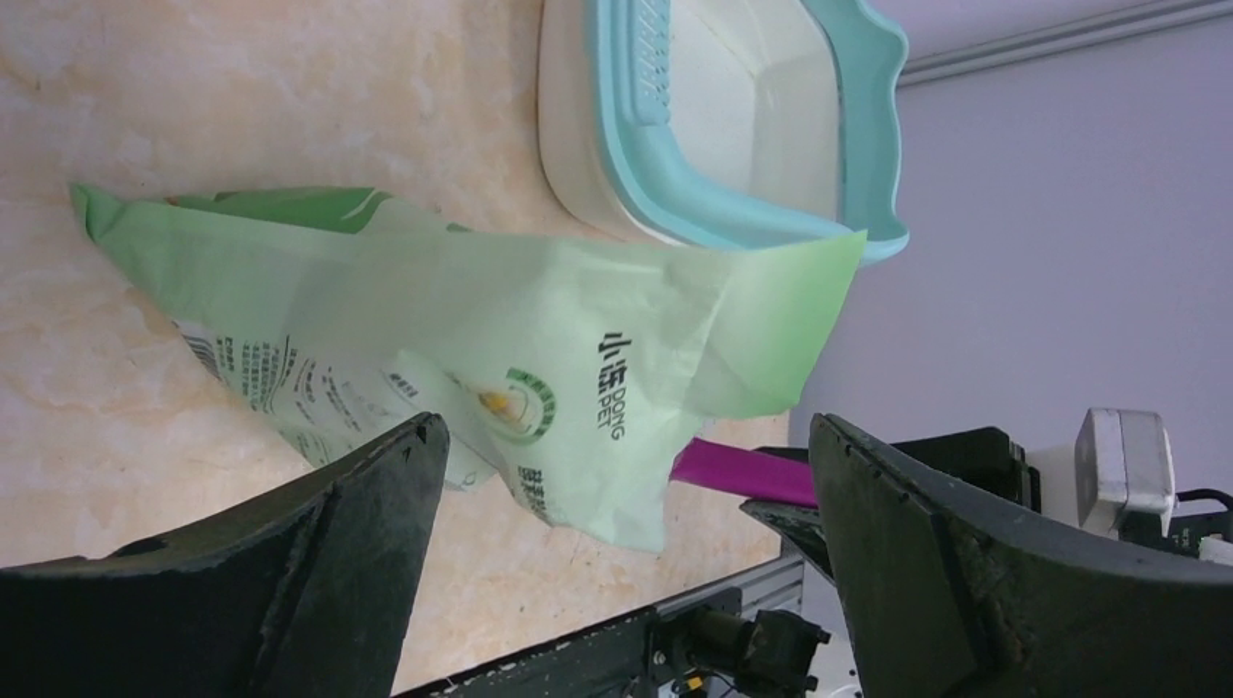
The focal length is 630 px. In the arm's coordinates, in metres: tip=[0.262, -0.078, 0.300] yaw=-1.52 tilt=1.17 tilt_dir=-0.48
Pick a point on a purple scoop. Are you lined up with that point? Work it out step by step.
Purple scoop: at (717, 466)
Spot straight below the gripper: (325, 410)
Offset right in the image: about 0.152 m
Offset up in the image: about -0.029 m
Image right, in the arm's axes = (cos(yaw), sin(yaw)) = (cos(-1.52), sin(-1.52)) = (0.051, -0.999)
Image up, in the arm's axes = (-sin(yaw), cos(yaw)) = (0.999, 0.051)
Move = offset right * image right + offset up * image up = 0.152 * (0.051, -0.999) + (-0.029) * (0.999, 0.051) = (-0.021, -0.153) m
Target = tip + move = (0.262, -0.078) + (-0.021, -0.153) = (0.241, -0.231) m
Length of the move = sqrt((-0.021)^2 + (-0.153)^2) = 0.154 m
Lined up (within 0.02 m)? 0.154 >= 0.02, so no
